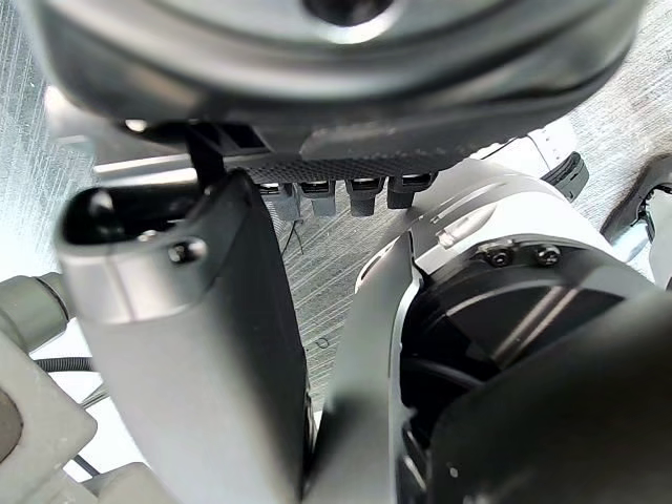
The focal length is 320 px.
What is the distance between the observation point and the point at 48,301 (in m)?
0.283

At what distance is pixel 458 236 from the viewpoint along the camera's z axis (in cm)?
14.6

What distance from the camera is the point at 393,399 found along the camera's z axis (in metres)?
0.075

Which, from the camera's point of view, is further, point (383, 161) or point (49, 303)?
point (49, 303)

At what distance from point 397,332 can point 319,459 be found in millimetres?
38

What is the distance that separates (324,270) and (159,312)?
33.92 inches

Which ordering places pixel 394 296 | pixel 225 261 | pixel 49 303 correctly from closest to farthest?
pixel 225 261
pixel 394 296
pixel 49 303

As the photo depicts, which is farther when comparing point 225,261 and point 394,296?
point 394,296

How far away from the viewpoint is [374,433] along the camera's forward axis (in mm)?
71

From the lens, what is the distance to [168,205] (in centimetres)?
5.5

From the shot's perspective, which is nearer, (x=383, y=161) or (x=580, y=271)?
(x=383, y=161)

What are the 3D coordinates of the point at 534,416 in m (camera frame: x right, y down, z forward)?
(0.036, 0.030, 0.059)

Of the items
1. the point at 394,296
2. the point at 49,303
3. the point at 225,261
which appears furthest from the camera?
the point at 49,303

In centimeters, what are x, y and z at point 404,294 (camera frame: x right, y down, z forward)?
(2.0, 1.2, 10.0)

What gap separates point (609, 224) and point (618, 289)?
674 millimetres

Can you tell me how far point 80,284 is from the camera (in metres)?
0.044

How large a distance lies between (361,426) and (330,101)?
0.226ft

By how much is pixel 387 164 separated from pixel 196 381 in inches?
2.63

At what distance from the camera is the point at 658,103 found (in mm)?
508

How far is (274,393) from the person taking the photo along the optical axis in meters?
0.061

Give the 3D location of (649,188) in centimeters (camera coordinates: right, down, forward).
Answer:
(55.0, -12.4, 55.7)

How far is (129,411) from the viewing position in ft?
0.172
